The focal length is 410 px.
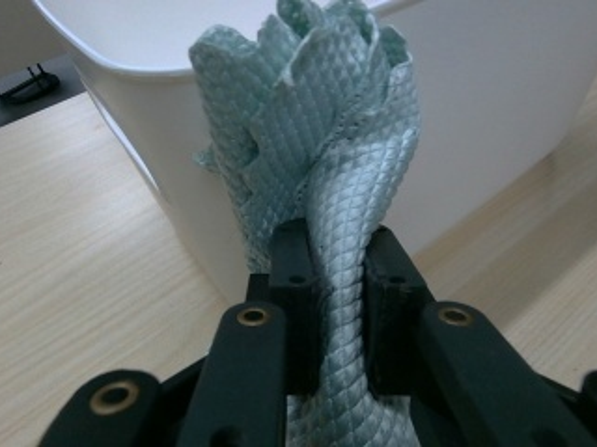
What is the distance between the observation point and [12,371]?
215 mm

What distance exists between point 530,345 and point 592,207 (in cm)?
10.5

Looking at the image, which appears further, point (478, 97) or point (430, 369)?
point (478, 97)

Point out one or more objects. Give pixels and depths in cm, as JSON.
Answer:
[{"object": "cloth", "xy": [321, 121], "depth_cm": 9.0}]

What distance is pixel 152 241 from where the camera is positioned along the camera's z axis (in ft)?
0.873

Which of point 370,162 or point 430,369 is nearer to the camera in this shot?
point 430,369

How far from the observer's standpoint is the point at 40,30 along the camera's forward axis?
52.28 inches

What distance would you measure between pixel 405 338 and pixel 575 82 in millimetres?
226

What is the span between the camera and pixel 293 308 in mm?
75

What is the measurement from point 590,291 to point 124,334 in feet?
0.804

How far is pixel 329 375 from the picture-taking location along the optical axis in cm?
8.0

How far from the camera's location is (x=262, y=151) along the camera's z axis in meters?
0.090

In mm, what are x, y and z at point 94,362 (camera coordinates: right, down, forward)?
(-108, 73, 212)

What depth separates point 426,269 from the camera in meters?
0.224

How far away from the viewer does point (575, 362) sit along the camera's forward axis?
18.2cm

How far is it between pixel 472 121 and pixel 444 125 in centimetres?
2.1

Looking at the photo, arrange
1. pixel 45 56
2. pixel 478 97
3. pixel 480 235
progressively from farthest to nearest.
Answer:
pixel 45 56
pixel 480 235
pixel 478 97

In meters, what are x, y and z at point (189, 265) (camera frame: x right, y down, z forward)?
(-0.067, 0.026, 0.247)
